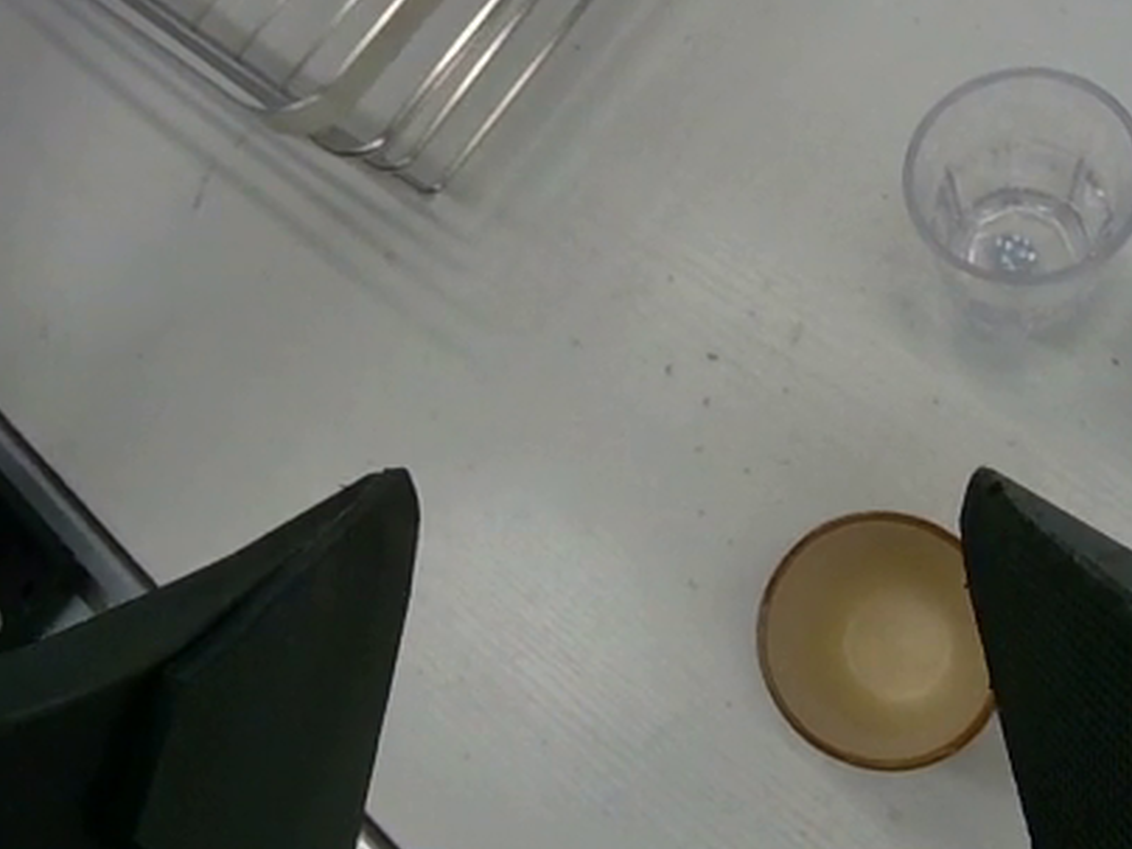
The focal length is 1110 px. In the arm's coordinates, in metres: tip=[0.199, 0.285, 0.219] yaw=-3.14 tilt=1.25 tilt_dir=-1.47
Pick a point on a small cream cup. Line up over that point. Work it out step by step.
Small cream cup: pixel (878, 634)
Spot straight below the gripper: (862, 630)
Gap right in the image ≈ 0.005 m
Gap up in the image ≈ -0.001 m
Image right, in the arm's axes = (cos(yaw), sin(yaw)) = (cos(-3.14), sin(-3.14)) = (-1.000, -0.002)
Image up, in the arm's axes = (-sin(yaw), cos(yaw)) = (0.002, -1.000)
Move = gap right · image right + gap up · image up = 0.005 · (-1.000, -0.002) + (-0.001) · (0.002, -1.000) = (-0.005, 0.001) m
Target = tip + move = (0.199, 0.285) + (-0.005, 0.001) = (0.194, 0.286) m
Length of the move = √((-0.005)² + 0.001²) = 0.005 m
Lined up to begin with (within 0.02 m)? 0.005 < 0.02, so yes
